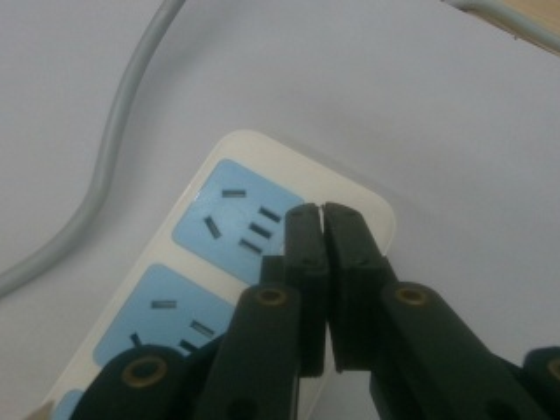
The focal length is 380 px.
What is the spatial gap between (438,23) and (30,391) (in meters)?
0.244

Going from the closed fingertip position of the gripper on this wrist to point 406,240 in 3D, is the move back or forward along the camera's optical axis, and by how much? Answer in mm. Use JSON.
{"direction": "forward", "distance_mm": 49}

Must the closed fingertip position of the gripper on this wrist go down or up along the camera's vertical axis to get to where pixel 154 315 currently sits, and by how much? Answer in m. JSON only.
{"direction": "down", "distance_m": 0.027}

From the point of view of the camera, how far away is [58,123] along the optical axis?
16.8cm

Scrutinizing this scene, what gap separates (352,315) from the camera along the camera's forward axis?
0.076 meters

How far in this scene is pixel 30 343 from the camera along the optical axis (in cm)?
14.3

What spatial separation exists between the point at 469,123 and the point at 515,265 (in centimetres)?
6.9

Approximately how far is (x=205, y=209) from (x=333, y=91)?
91 mm

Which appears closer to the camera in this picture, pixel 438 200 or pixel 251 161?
pixel 251 161

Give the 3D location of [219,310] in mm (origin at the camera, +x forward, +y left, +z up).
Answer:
(121, 19, -32)

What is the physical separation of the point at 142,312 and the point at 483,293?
5.25 inches

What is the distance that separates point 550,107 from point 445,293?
0.111 metres

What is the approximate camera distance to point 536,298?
0.516 ft

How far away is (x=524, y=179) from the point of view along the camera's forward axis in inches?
6.80

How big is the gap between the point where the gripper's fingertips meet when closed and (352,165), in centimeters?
6.7

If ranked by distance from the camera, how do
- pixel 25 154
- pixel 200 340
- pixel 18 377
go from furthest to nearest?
pixel 25 154 → pixel 18 377 → pixel 200 340

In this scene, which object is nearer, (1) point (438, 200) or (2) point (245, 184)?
(2) point (245, 184)

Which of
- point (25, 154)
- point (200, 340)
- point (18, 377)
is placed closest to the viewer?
point (200, 340)

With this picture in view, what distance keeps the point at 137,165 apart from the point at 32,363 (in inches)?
3.34

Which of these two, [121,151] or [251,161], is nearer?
[251,161]

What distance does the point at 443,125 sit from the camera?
17.9 cm

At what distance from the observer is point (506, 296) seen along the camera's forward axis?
0.157 m

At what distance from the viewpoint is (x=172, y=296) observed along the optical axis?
12.1 centimetres

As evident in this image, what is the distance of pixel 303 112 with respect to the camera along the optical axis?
0.176m

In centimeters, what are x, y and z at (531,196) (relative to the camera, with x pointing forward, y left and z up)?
(17.1, -11.5, 0.6)

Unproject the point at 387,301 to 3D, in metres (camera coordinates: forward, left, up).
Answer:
(0.068, -0.019, -0.016)

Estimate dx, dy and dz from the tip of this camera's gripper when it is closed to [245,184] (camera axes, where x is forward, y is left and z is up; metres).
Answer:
(0.022, 0.023, 0.015)
